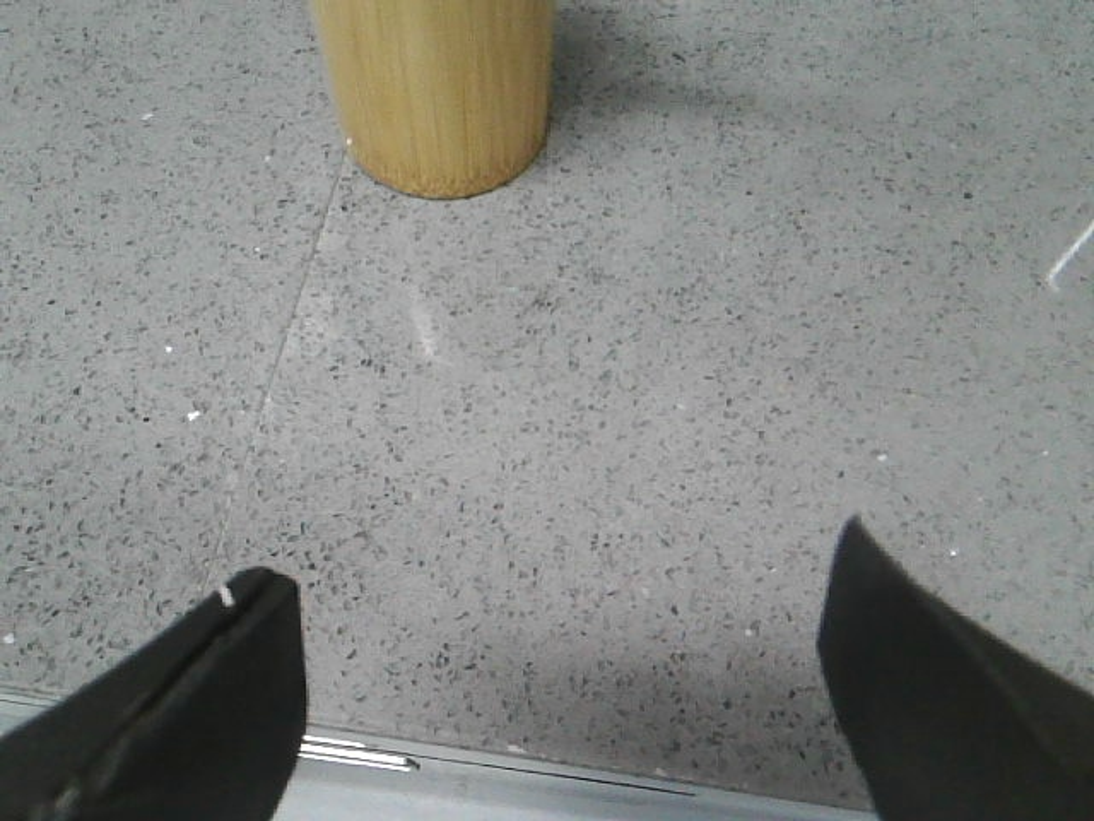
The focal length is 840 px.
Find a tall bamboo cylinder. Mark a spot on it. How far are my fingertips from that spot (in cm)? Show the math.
Where the fingertips would meet: pixel (563, 621), depth ≈ 11.7 cm
Tall bamboo cylinder: pixel (438, 81), depth ≈ 26.4 cm
Forward = object depth − fingertip depth = 26.4 − 11.7 = 14.7 cm
Right of the fingertips ≈ -3.5 cm
Down from the fingertips ≈ -12.9 cm
Total distance = √(forward² + right² + down²) = √(14.7² + (-3.5)² + (-12.9)²) = 19.9 cm
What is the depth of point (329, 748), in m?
0.228
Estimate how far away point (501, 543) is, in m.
0.255
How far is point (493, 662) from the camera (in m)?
0.239
